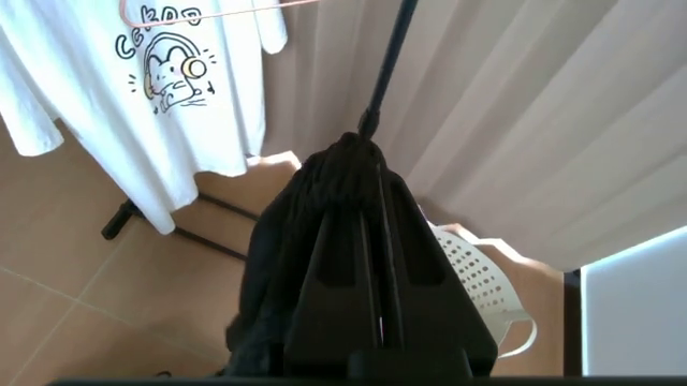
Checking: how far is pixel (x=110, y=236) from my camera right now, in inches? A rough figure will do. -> 48 inches
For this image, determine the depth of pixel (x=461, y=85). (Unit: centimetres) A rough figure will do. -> 93 centimetres
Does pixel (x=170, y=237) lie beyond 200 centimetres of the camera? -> no
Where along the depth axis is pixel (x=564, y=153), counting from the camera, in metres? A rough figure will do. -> 0.99 metres
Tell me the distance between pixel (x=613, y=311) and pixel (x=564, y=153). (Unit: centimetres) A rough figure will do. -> 61 centimetres
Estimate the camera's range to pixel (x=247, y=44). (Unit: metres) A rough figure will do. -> 0.74 metres
